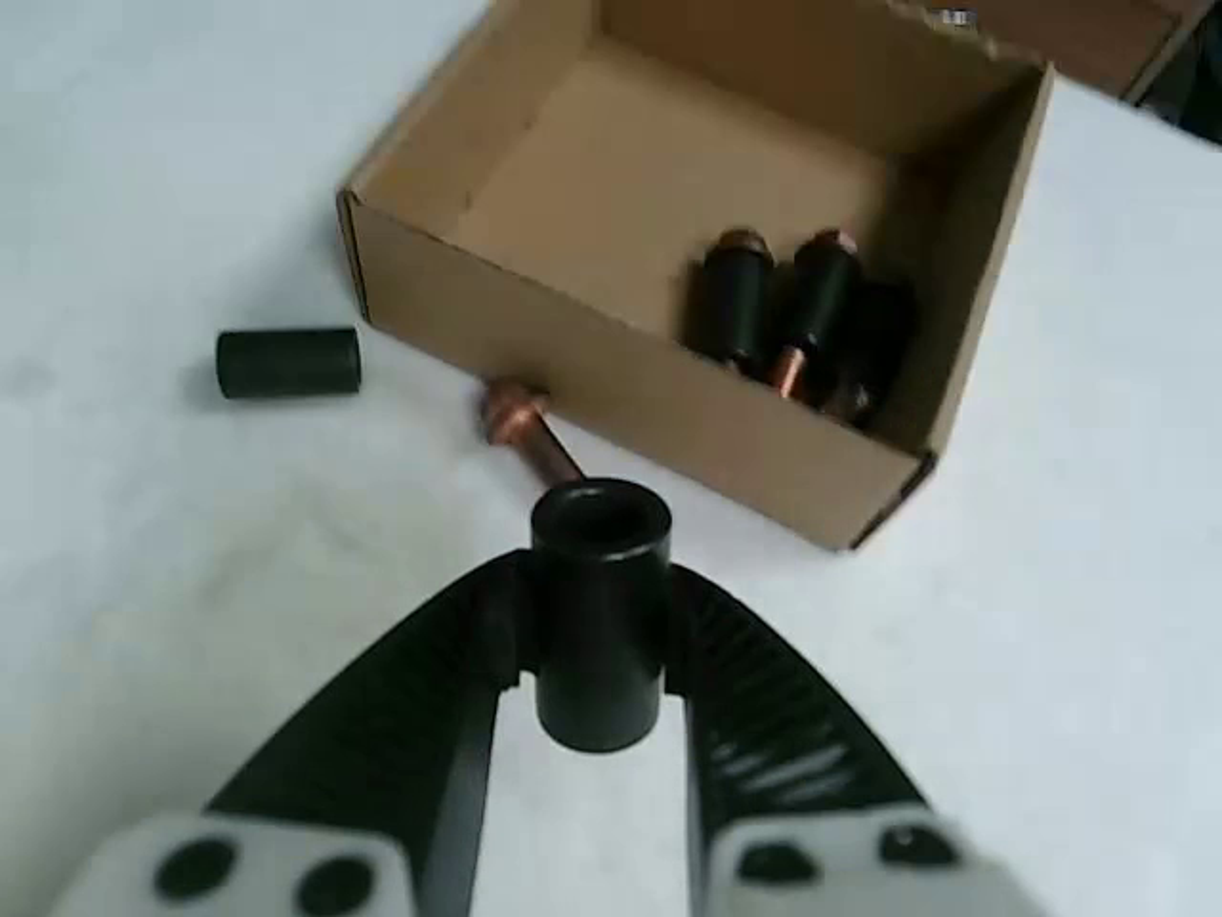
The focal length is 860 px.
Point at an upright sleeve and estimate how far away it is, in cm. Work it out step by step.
Location: (602, 671)
Edge pixels: (601, 478), (601, 753)
Span in the image = 753 - 478 = 275 px
Actual span ≈ 4.4 cm
Distance from the camera = focal length · actual span / span in the image = 860 · 4.4 / 275 = 13.8 cm
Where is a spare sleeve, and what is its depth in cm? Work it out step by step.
Location: (287, 363)
Edge pixels: (287, 330), (289, 399)
Span in the image = √((289 - 287)² + (399 - 330)²) = 69 px
Actual span ≈ 1.8 cm
Distance from the camera = focal length · actual span / span in the image = 860 · 1.8 / 69 = 22.4 cm
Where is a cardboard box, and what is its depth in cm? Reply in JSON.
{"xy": [573, 325], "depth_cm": 21.0}
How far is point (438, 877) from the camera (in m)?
0.082
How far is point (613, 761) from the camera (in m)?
0.203
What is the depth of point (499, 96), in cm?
26.3
